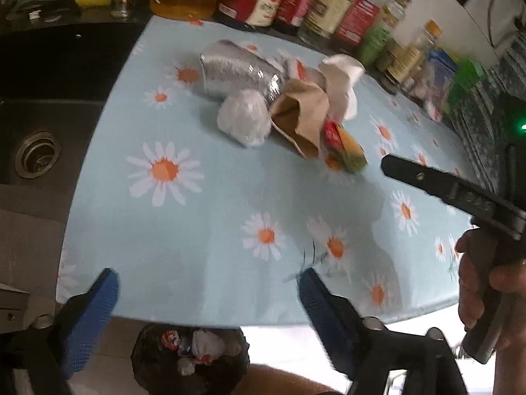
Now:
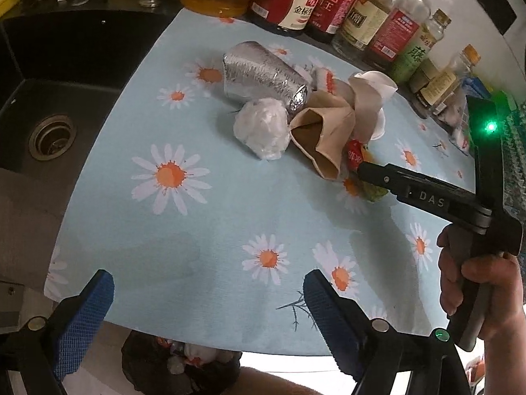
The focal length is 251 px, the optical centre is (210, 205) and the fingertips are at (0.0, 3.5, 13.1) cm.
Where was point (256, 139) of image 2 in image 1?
[240, 129]
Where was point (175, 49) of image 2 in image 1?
[152, 54]
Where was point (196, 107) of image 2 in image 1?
[180, 106]
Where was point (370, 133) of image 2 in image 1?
[344, 112]
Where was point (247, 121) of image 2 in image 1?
[229, 113]
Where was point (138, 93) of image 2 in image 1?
[123, 98]
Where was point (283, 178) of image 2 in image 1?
[269, 162]
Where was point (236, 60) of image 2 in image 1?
[212, 58]
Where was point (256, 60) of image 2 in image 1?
[231, 57]
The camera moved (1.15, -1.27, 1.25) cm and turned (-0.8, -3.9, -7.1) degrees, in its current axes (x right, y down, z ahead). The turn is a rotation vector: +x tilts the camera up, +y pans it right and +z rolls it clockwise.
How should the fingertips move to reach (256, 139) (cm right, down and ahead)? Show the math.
Match in image 1: (240, 129)
Lens distortion: small
Without the rotation = (240, 129) rotated by (0.8, 3.9, 7.1) degrees = (267, 130)
Parallax in x = 267 - 256 = 11 px
Pixels from centre = 267 - 210 = 57 px
Depth = (focal length * move right - pixels from centre * move ahead) / parallax = (251 * 1.15 - 57 * 1.25) / 11 = (288.65 - 71.25) / 11 = 217.4 / 11 = 19.8 cm
Right of the camera ≈ 3.8 cm
Down from the camera ≈ -5.4 cm
From the fingertips = (right, down, depth) - fingertips = (3.8, -5.4, 19.8) - (0.0, 3.5, 13.1) = (3.8, -8.9, 6.7) cm
If I closed now, would that point be between the fingertips? no
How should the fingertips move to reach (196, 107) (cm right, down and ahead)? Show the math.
Match in image 1: (180, 106)
Lens distortion: too large to triangulate
Depth ≈ 23.2 cm
Right of the camera ≈ -1.3 cm
Down from the camera ≈ -9.6 cm
From the fingertips = (right, down, depth) - fingertips = (-1.3, -9.6, 23.2) - (0.0, 3.5, 13.1) = (-1.3, -13.1, 10.1) cm
If I closed now, would that point be between the fingertips? no
